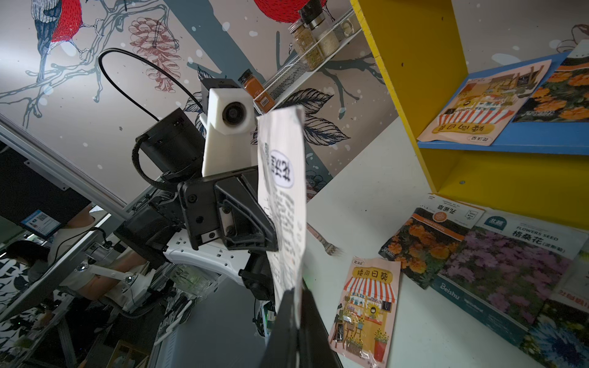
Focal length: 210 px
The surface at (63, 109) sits 20.6 inches from the camera.
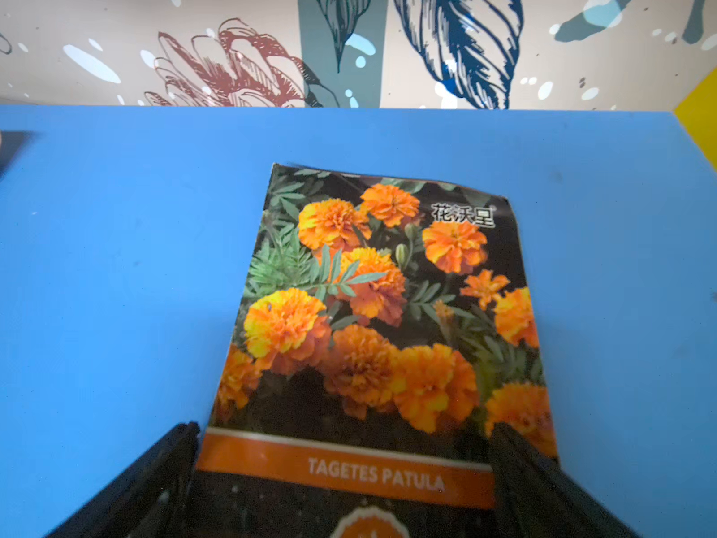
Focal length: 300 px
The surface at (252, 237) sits 5.2 inches from the camera.
